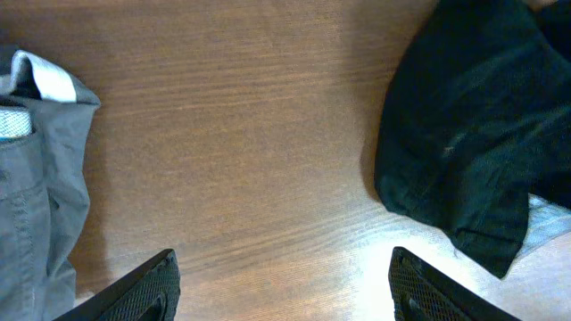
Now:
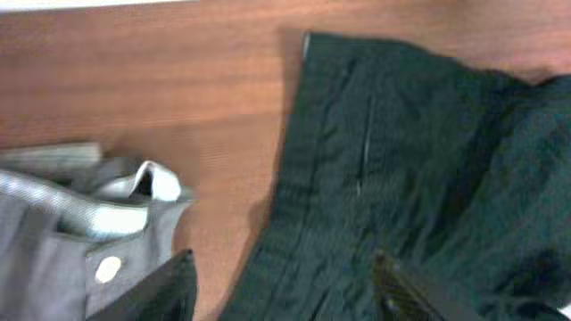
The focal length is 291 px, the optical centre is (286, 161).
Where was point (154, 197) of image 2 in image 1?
[44, 96]
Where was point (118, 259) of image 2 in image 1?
out of view
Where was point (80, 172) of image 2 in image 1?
out of view
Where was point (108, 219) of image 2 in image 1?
out of view
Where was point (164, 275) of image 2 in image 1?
on the gripper
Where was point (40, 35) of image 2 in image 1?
out of view
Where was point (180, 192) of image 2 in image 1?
[80, 92]
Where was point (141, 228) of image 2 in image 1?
[22, 133]
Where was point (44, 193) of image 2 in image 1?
out of view
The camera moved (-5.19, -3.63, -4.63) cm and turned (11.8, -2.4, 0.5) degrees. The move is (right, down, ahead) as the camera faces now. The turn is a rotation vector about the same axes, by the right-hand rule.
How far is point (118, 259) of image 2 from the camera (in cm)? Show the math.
Match in image 1: out of view, so can't triangulate
Estimated depth: about 24.8 cm
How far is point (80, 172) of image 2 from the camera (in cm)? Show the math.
Match in image 1: out of view, so can't triangulate
Estimated depth: about 29.4 cm
